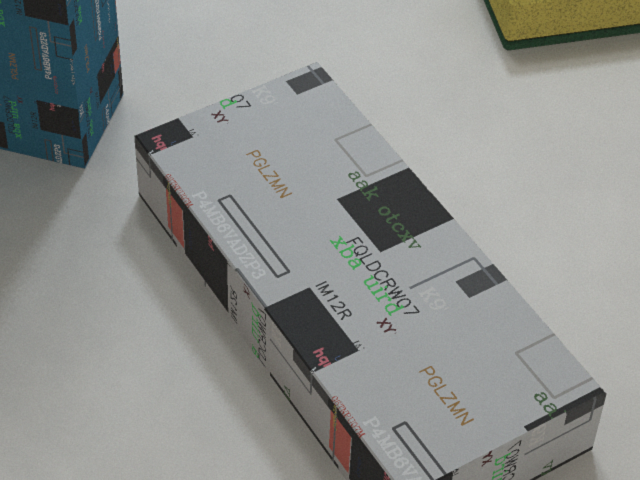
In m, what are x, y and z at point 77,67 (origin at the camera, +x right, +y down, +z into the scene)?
(-0.112, -0.080, 0.804)

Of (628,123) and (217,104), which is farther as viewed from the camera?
(628,123)

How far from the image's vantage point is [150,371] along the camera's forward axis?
772 mm

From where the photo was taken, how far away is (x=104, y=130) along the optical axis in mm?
867

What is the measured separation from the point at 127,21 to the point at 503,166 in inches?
8.55

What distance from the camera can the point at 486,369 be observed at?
72.5cm

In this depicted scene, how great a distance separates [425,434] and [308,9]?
12.16 inches

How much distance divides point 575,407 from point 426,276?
90mm

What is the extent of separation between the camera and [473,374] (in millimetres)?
723

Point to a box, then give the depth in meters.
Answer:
[363, 290], 0.751 meters

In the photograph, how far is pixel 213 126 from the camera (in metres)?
0.813

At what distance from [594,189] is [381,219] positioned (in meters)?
0.130

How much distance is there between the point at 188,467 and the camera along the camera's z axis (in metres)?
0.740

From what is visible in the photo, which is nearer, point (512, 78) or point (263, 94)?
point (263, 94)

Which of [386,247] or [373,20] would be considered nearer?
[386,247]

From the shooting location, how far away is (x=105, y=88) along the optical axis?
2.799ft

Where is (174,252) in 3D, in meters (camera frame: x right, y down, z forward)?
(-0.068, 0.006, 0.818)

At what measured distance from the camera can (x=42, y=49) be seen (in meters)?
0.796
